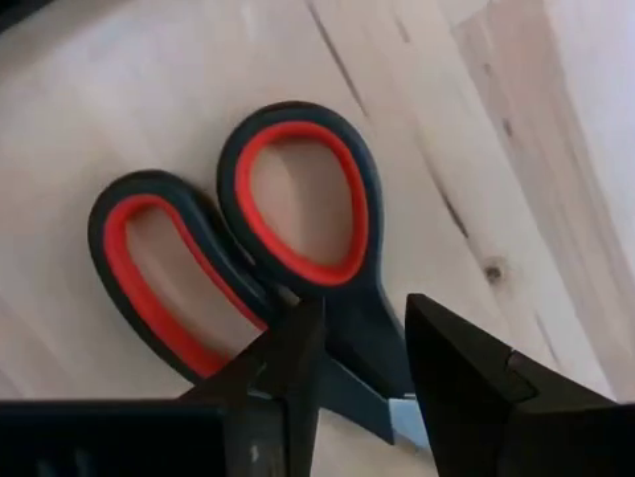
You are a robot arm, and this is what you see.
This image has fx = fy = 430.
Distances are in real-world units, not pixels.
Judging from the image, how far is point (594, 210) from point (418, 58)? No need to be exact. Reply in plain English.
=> A straight line from point (594, 210) to point (418, 58) would be 65 millimeters long.
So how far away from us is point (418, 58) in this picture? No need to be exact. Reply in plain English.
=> The camera's distance to point (418, 58) comes out to 105 millimeters.
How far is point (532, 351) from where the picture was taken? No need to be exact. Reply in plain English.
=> The photo places point (532, 351) at a depth of 126 millimeters.
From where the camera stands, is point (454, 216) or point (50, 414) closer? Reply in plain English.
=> Comparing point (454, 216) and point (50, 414), the smaller distance from the camera belongs to point (50, 414).
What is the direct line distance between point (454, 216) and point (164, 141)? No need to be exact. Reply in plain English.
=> Point (164, 141) lies at a distance from point (454, 216) of about 77 millimeters.
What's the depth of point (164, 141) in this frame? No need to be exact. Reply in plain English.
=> The photo places point (164, 141) at a depth of 105 millimeters.
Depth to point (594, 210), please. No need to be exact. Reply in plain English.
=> Point (594, 210) is at a depth of 117 millimeters.
